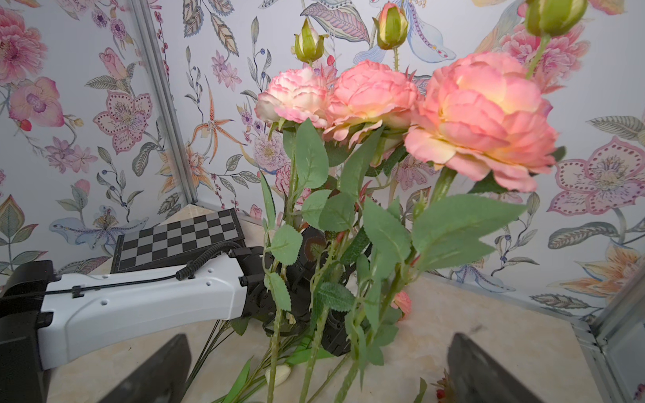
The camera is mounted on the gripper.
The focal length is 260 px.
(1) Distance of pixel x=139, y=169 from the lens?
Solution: That's 78.5 cm.
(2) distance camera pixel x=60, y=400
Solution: Approximately 44.0 cm.
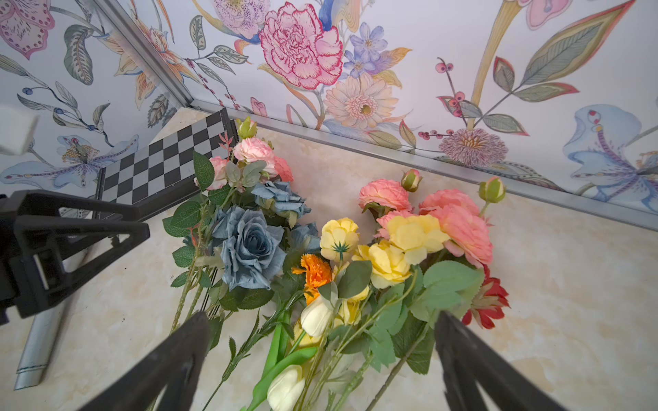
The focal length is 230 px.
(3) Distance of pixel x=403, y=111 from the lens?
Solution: That's 36.6 cm.
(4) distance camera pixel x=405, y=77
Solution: Approximately 31.9 cm.
